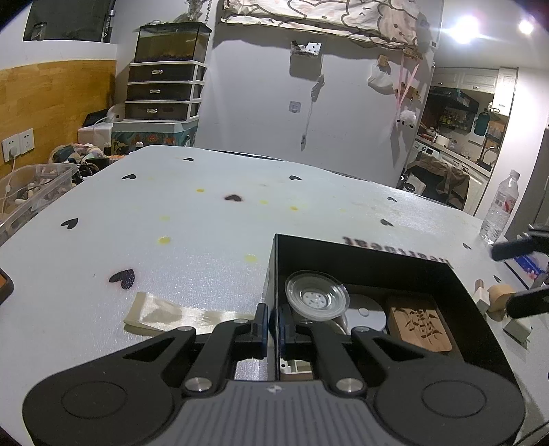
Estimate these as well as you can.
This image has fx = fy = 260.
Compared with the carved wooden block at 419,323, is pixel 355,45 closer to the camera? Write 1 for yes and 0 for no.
0
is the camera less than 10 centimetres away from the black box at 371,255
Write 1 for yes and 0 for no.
0
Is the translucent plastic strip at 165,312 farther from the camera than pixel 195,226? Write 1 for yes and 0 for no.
0
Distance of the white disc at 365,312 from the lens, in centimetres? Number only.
22.7
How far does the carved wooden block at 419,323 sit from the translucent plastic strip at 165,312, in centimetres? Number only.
23.9
